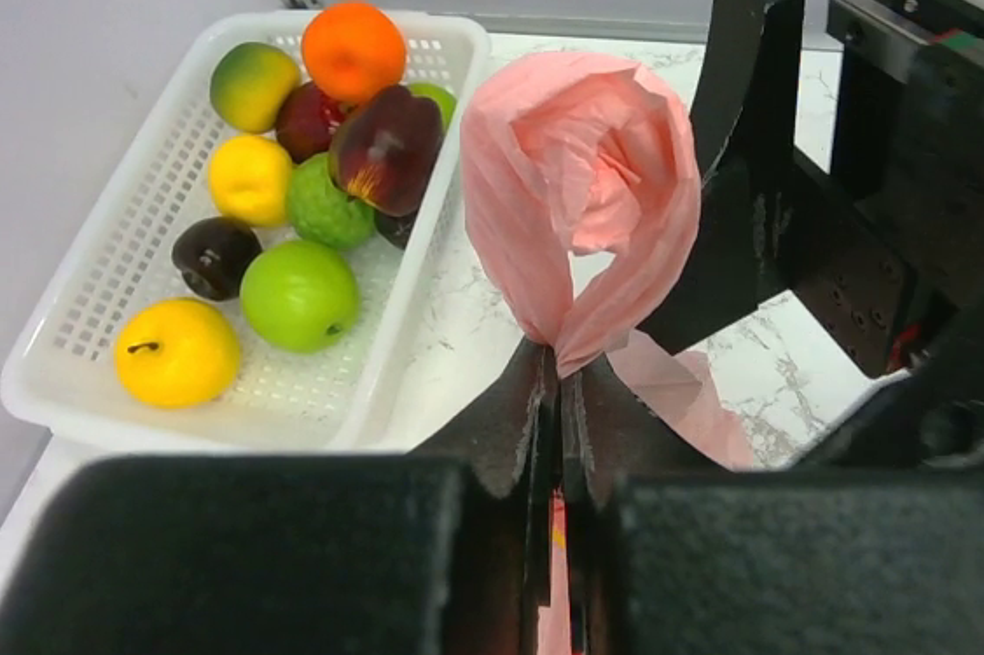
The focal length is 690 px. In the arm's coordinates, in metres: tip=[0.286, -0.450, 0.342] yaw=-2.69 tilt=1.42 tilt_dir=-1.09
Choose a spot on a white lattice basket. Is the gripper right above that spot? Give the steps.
White lattice basket: at (291, 400)
Spot straight below the gripper: (560, 336)
Gap right in the image ~ -0.274 m
Gap up in the image ~ 0.104 m, ignoring height (the point only appears below the landing spot because of the viewpoint)
Image right, in the arm's axes = (cos(yaw), sin(yaw)) = (cos(-2.69), sin(-2.69)) = (-0.900, -0.436)
Image up, in the arm's axes = (-sin(yaw), cos(yaw)) = (0.436, -0.900)
Move = gap right * image right + gap up * image up = -0.274 * (-0.900, -0.436) + 0.104 * (0.436, -0.900) = (0.292, 0.026) m
Goal = tip + move = (0.286, -0.450) + (0.292, 0.026) = (0.578, -0.424) m
Length of the move = sqrt(0.292**2 + 0.026**2) = 0.293 m
Lined up (within 0.02 m)? 0.293 >= 0.02, so no
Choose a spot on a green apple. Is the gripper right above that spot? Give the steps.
Green apple: at (299, 292)
Spot straight below the gripper: (560, 336)
Gap right in the image ~ -0.234 m
Gap up in the image ~ 0.153 m
Image right, in the arm's axes = (cos(yaw), sin(yaw)) = (cos(-2.69), sin(-2.69)) = (-0.900, -0.436)
Image up, in the arm's axes = (-sin(yaw), cos(yaw)) = (0.436, -0.900)
Move = gap right * image right + gap up * image up = -0.234 * (-0.900, -0.436) + 0.153 * (0.436, -0.900) = (0.277, -0.036) m
Goal = tip + move = (0.286, -0.450) + (0.277, -0.036) = (0.563, -0.486) m
Length of the move = sqrt(0.277**2 + (-0.036)**2) = 0.279 m
Lined up (within 0.02 m)? 0.279 >= 0.02, so no
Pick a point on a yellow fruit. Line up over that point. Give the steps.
Yellow fruit: at (179, 353)
Spot straight below the gripper: (560, 336)
Gap right in the image ~ -0.323 m
Gap up in the image ~ 0.120 m, ignoring height (the point only appears below the landing spot because of the viewpoint)
Image right, in the arm's axes = (cos(yaw), sin(yaw)) = (cos(-2.69), sin(-2.69)) = (-0.900, -0.436)
Image up, in the arm's axes = (-sin(yaw), cos(yaw)) = (0.436, -0.900)
Move = gap right * image right + gap up * image up = -0.323 * (-0.900, -0.436) + 0.120 * (0.436, -0.900) = (0.343, 0.033) m
Goal = tip + move = (0.286, -0.450) + (0.343, 0.033) = (0.629, -0.417) m
Length of the move = sqrt(0.343**2 + 0.033**2) = 0.345 m
Lined up to begin with (within 0.02 m)? 0.345 >= 0.02, so no
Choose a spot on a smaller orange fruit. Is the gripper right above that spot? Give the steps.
Smaller orange fruit: at (353, 48)
Spot straight below the gripper: (560, 336)
Gap right in the image ~ -0.191 m
Gap up in the image ~ 0.316 m
Image right, in the arm's axes = (cos(yaw), sin(yaw)) = (cos(-2.69), sin(-2.69)) = (-0.900, -0.436)
Image up, in the arm's axes = (-sin(yaw), cos(yaw)) = (0.436, -0.900)
Move = gap right * image right + gap up * image up = -0.191 * (-0.900, -0.436) + 0.316 * (0.436, -0.900) = (0.310, -0.201) m
Goal = tip + move = (0.286, -0.450) + (0.310, -0.201) = (0.596, -0.651) m
Length of the move = sqrt(0.310**2 + (-0.201)**2) = 0.369 m
Lined up (within 0.02 m)? 0.369 >= 0.02, so no
